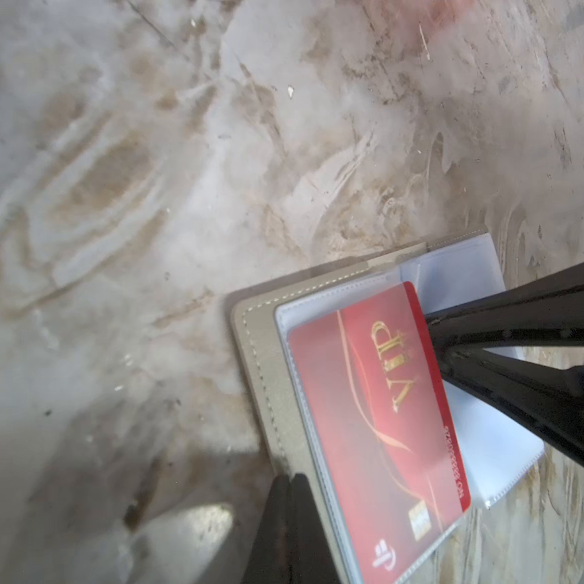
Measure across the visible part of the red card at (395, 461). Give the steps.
True size: about 8.5 cm
Endpoints: (349, 307), (424, 554)
Apparent size = sqrt((424 - 349)^2 + (554 - 307)^2) = 258 px
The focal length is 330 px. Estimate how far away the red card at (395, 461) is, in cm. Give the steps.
Distance = focal length * true size / apparent size = 330 * 8.5 / 258 = 10.9 cm
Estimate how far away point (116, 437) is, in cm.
7.8
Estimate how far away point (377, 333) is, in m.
0.113
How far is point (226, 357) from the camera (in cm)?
9.5
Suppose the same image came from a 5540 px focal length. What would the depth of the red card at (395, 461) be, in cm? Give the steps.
Distance = focal length * true size / apparent size = 5540 * 8.5 / 258 = 182.5 cm
